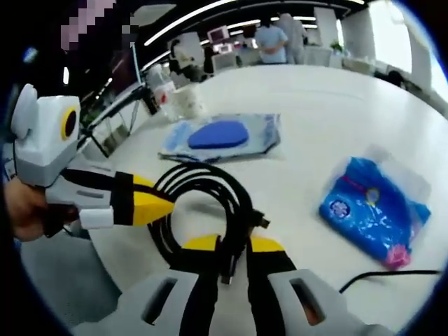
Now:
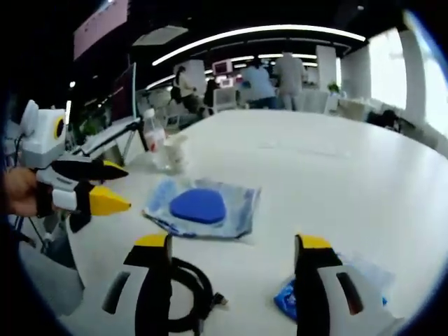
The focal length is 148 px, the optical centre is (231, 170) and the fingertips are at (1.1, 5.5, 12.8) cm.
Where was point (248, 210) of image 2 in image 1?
[271, 127]
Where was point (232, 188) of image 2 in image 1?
[250, 116]
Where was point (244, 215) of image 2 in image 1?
[269, 132]
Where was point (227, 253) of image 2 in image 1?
[257, 170]
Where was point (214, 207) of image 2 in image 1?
[236, 132]
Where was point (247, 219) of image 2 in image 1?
[273, 133]
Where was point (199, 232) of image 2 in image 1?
[223, 155]
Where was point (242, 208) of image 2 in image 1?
[265, 128]
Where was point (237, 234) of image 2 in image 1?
[265, 148]
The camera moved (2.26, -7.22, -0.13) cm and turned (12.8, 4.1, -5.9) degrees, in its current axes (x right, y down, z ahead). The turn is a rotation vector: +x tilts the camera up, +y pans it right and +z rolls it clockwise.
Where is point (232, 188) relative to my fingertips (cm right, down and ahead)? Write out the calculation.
Same point in image 1: (250, 116)
Lens distortion: too large to triangulate
Estimated depth ≈ 28.3 cm
Right of the camera = (x - centre x) × depth / focal length = (232 - 231) × 28.3 / 148 = 0.2 cm
Down from the camera = (y - centre y) × depth / focal length = (188 - 170) × 28.3 / 148 = 3.4 cm
From the fingertips = (right, down, depth) - fingertips = (0.2, 3.4, 28.3) - (1.1, 5.5, 12.8) = (-0.9, -2.1, 15.5) cm
Would closing now pinch that exact spot? no
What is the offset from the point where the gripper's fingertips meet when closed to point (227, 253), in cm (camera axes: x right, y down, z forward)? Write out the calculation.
Same point in image 1: (257, 170)
Lens distortion: too large to triangulate
Estimated depth ≈ 18.5 cm
Right of the camera ≈ -0.5 cm
Down from the camera ≈ 11.6 cm
From the fingertips = (right, down, depth) - fingertips = (-0.5, 11.6, 18.5) - (1.1, 5.5, 12.8) = (-1.6, 6.1, 5.7) cm
Would closing now pinch that exact spot? no
